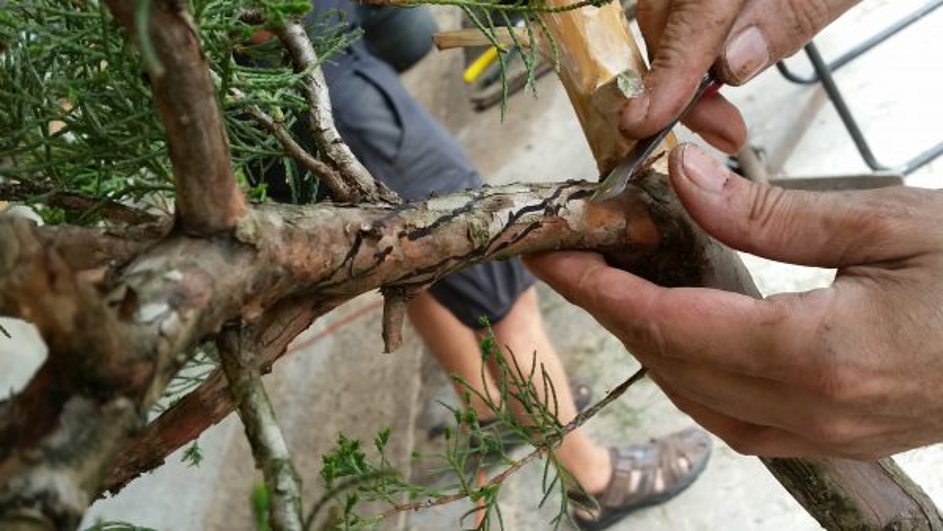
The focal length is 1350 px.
- the thin twig at (528, 456) to the carving knife at (648, 148) dist (m): 0.109
- depth at the thin twig at (528, 456) (m): 0.448
- measured depth of the carving knife at (648, 148) (m): 0.440
